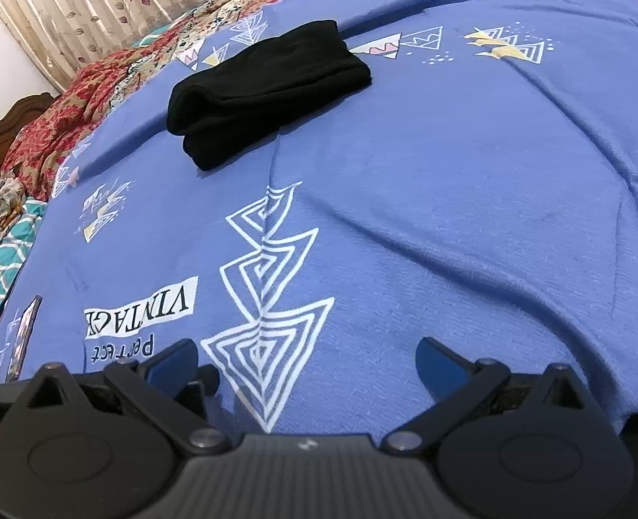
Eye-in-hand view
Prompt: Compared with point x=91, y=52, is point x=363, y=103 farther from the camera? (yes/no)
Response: no

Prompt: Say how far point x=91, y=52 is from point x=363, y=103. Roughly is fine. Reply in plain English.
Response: The actual distance between point x=91, y=52 and point x=363, y=103 is close to 155 cm.

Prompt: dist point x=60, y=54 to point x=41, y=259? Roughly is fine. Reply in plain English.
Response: The direct distance between point x=60, y=54 and point x=41, y=259 works out to 128 cm.

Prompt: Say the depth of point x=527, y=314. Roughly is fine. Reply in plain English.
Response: The depth of point x=527, y=314 is 13 cm.

